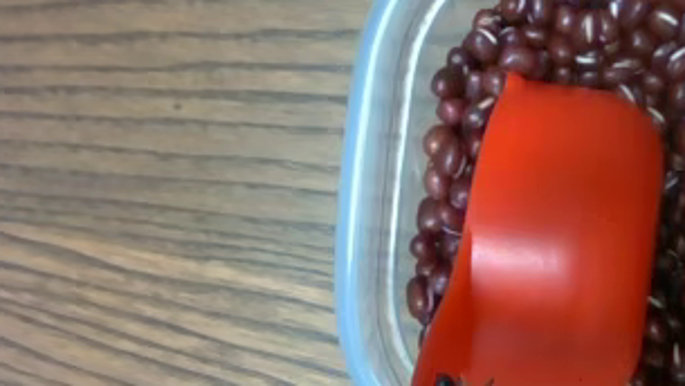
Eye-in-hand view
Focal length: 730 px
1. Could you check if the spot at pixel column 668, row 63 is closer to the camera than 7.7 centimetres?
no
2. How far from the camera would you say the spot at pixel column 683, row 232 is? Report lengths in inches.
~5.8 inches
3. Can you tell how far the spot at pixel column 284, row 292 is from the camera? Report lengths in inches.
~8.6 inches
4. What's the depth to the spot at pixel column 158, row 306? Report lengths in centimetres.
~23.3 centimetres
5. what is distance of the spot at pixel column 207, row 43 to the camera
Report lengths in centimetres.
~22.2 centimetres
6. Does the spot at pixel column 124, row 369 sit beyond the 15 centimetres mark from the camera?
yes
